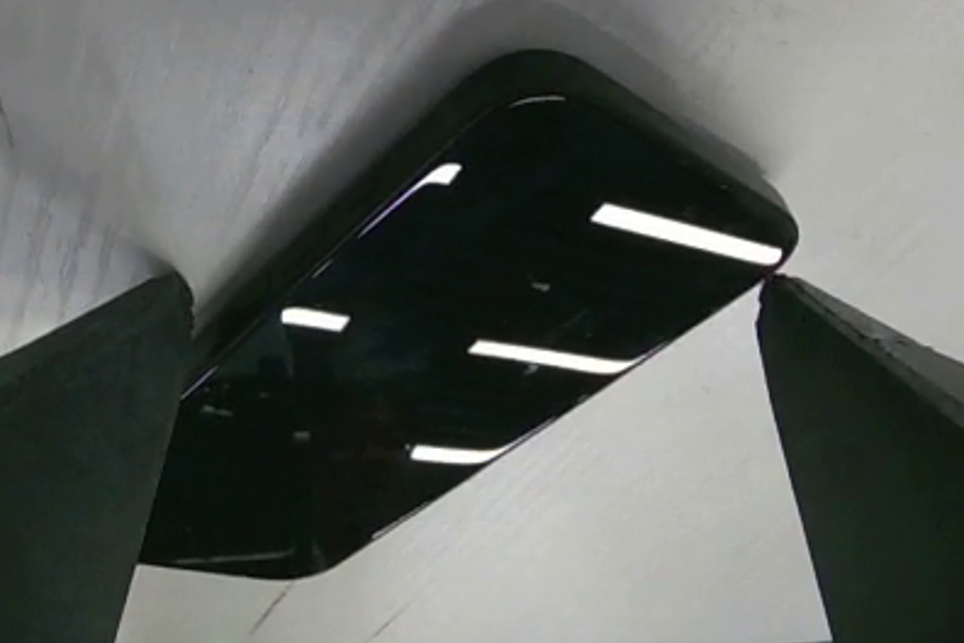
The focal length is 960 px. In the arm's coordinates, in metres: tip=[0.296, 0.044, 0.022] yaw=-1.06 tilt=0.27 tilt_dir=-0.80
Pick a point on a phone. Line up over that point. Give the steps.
Phone: at (505, 342)
Going straight down, the gripper lands at: (470, 291)
Gap right in the image ≈ 0.006 m
Gap up in the image ≈ -0.016 m
Image right, in the arm's axes = (cos(yaw), sin(yaw)) = (cos(-1.06), sin(-1.06)) = (0.489, -0.872)
Image up, in the arm's axes = (-sin(yaw), cos(yaw)) = (0.872, 0.489)
Move = gap right · image right + gap up · image up = 0.006 · (0.489, -0.872) + (-0.016) · (0.872, 0.489) = (-0.011, -0.013) m
Goal = tip + move = (0.296, 0.044) + (-0.011, -0.013) = (0.285, 0.031) m
Length of the move = √((-0.011)² + (-0.013)²) = 0.017 m
Lined up before moving (within 0.02 m)? 0.017 < 0.02, so yes
